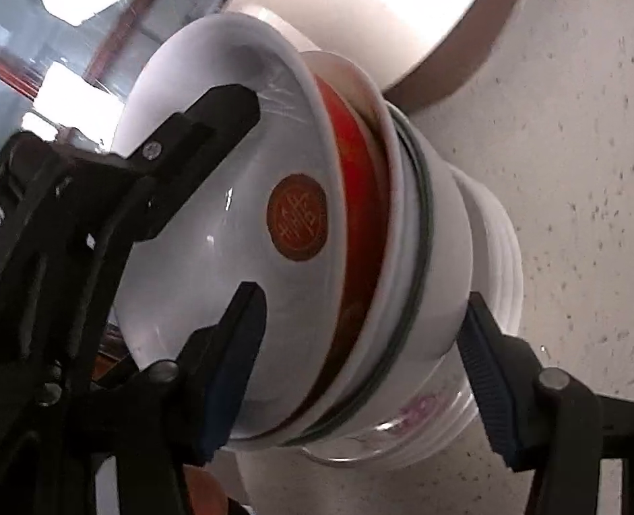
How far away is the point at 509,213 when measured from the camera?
17.7 centimetres

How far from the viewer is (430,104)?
256 mm

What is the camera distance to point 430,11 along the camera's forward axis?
19.2 centimetres

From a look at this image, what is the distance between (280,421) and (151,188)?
0.07m

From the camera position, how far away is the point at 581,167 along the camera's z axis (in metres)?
0.15

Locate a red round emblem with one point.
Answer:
(300, 217)

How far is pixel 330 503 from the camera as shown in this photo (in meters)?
0.20

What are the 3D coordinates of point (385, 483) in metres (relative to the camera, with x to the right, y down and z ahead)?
(0.029, 0.109, 0.174)

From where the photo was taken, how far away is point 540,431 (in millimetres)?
67

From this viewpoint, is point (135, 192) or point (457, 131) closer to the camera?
point (135, 192)

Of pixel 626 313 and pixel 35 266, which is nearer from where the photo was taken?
pixel 35 266

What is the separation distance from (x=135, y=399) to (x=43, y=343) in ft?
0.09

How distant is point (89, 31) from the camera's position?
0.43 meters

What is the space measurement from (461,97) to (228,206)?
0.574 feet

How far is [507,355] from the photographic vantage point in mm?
87

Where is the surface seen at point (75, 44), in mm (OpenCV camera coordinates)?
(-337, -269, 435)

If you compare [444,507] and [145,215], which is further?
[444,507]

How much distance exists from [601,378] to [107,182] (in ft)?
0.53
